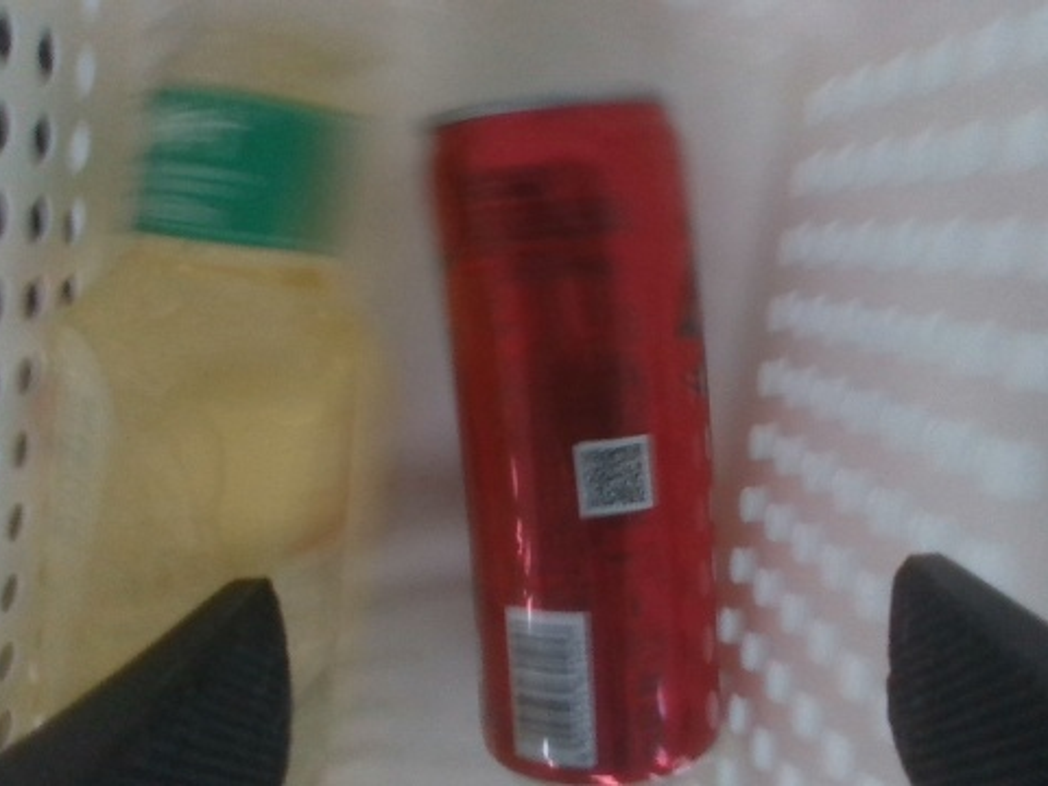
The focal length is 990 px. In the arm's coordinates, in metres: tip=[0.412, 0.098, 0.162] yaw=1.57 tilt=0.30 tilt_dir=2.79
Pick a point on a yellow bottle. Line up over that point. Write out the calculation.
Yellow bottle: pixel (223, 415)
Going straight down, the gripper lands at: (550, 528)
Gap right in the picture ≈ -0.058 m
Gap up in the picture ≈ 0.025 m
Picture right, in the arm's axes = (cos(yaw), sin(yaw)) = (cos(1.57), sin(1.57)) = (0.001, 1.000)
Picture up, in the arm's axes = (-sin(yaw), cos(yaw)) = (-1.000, 0.001)
Move = gap right × picture right + gap up × picture up = -0.058 × (0.001, 1.000) + 0.025 × (-1.000, 0.001) = (-0.025, -0.058) m
Target = tip + move = (0.412, 0.098) + (-0.025, -0.058) = (0.387, 0.040) m
Length of the move = √((-0.025)² + (-0.058)²) = 0.063 m
Already lined up (within 0.02 m)? 0.063 ≥ 0.02, so no
